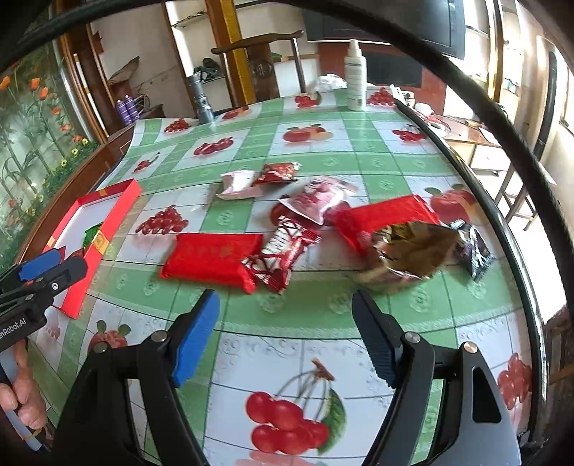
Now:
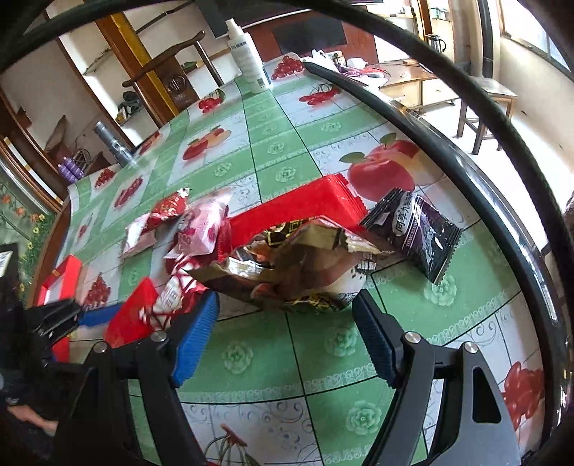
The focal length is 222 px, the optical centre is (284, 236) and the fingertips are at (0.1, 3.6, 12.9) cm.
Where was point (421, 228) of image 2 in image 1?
[473, 249]
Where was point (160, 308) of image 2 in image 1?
[269, 249]
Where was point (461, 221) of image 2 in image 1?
[494, 254]
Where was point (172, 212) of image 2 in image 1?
[289, 177]
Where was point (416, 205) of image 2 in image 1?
[473, 235]
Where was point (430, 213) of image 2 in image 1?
[479, 243]
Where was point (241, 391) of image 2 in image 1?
[340, 329]
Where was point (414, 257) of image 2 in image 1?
[466, 264]
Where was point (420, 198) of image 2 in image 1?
[477, 232]
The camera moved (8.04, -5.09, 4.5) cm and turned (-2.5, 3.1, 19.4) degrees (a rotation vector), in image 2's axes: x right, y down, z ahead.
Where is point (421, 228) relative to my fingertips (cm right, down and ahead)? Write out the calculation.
In image 1: (473, 249)
Lens distortion: too large to triangulate
Depth by eye ≈ 11.5 cm
Right of the camera ≈ 8.3 cm
Down from the camera ≈ -0.5 cm
From the fingertips = (right, down, depth) − fingertips = (8.3, -0.5, 11.5) − (0.1, 3.6, 12.9) = (8.2, -4.1, -1.4) cm
Between the fingers? no
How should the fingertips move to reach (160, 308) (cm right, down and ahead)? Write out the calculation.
In image 1: (269, 249)
Lens distortion: too large to triangulate
Depth by eye ≈ 13.7 cm
Right of the camera ≈ -9.0 cm
Down from the camera ≈ 5.2 cm
From the fingertips = (right, down, depth) − fingertips = (-9.0, 5.2, 13.7) − (0.1, 3.6, 12.9) = (-9.1, 1.6, 0.8) cm
Between the fingers? no
